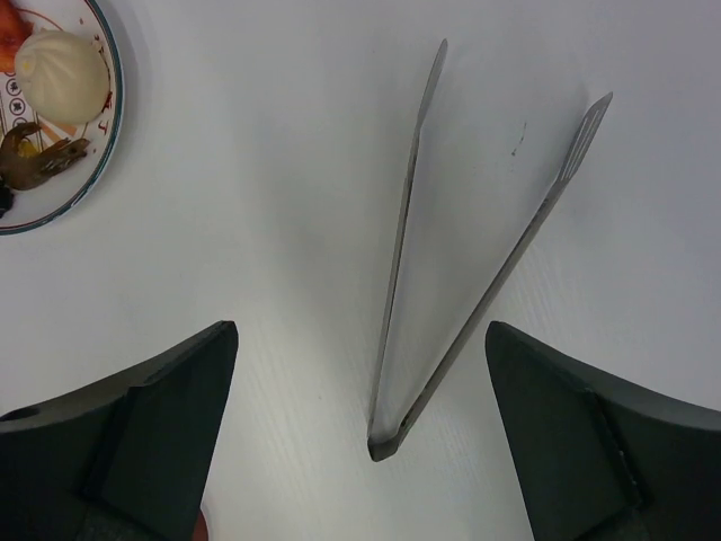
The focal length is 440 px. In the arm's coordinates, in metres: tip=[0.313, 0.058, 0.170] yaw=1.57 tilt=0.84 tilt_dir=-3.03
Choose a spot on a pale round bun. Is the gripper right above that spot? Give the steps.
Pale round bun: at (61, 72)
Going straight down, the gripper lands at: (391, 295)
Offset right in the picture ≈ -0.205 m
Offset up in the picture ≈ 0.145 m
Picture right, in the arm's axes = (cos(yaw), sin(yaw)) = (cos(1.57), sin(1.57)) = (0.001, 1.000)
Picture up, in the arm's axes = (-sin(yaw), cos(yaw)) = (-1.000, 0.001)
Move = offset right * picture right + offset up * picture up = -0.205 * (0.001, 1.000) + 0.145 * (-1.000, 0.001) = (-0.145, -0.205) m
New position = tip + move = (0.313, 0.058) + (-0.145, -0.205) = (0.168, -0.147) m
Distance to move = sqrt((-0.145)^2 + (-0.205)^2) = 0.251 m
Lined up (within 0.02 m)? 0.251 >= 0.02, so no
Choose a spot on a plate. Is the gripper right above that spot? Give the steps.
Plate: at (36, 207)
Going straight down, the gripper lands at: (391, 295)
Offset right in the picture ≈ -0.255 m
Offset up in the picture ≈ 0.064 m
Picture right, in the arm's axes = (cos(yaw), sin(yaw)) = (cos(1.57), sin(1.57)) = (0.001, 1.000)
Picture up, in the arm's axes = (-sin(yaw), cos(yaw)) = (-1.000, 0.001)
Move = offset right * picture right + offset up * picture up = -0.255 * (0.001, 1.000) + 0.064 * (-1.000, 0.001) = (-0.064, -0.255) m
New position = tip + move = (0.313, 0.058) + (-0.064, -0.255) = (0.249, -0.197) m
Distance to move = sqrt((-0.064)^2 + (-0.255)^2) = 0.263 m
Lined up (within 0.02 m)? 0.263 >= 0.02, so no
